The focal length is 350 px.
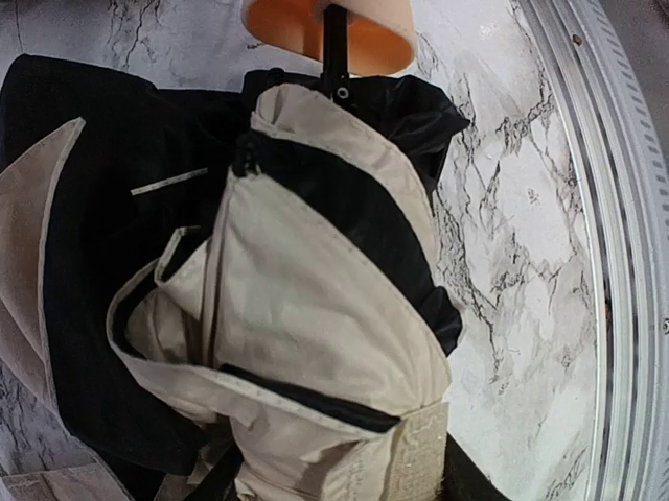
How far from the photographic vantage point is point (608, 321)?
144mm

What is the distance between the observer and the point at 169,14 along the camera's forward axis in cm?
10.9

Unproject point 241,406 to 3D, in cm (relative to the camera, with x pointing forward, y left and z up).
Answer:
(5.4, 1.7, -2.5)

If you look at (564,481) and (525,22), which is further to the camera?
(525,22)

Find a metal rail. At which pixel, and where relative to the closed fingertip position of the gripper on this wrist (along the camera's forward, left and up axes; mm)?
[627, 260], offset (61, -160, 52)

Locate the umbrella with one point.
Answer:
[314,293]

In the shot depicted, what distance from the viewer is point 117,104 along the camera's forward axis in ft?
0.25

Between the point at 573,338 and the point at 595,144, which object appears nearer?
the point at 573,338

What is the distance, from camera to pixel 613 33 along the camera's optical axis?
7.50 inches

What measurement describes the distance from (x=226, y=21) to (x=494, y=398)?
0.599 feet

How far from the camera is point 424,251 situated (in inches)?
2.73

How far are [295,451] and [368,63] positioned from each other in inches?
4.25

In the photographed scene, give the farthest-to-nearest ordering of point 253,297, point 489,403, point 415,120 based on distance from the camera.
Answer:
point 489,403 > point 415,120 > point 253,297

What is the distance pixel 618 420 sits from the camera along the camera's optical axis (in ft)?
0.46

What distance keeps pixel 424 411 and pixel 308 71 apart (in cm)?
11.8

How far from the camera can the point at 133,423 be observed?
0.06m

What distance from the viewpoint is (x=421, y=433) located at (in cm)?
6.1

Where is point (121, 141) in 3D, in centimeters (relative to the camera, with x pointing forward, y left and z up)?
(7.6, 5.7, 3.0)

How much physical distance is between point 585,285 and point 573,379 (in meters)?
0.04
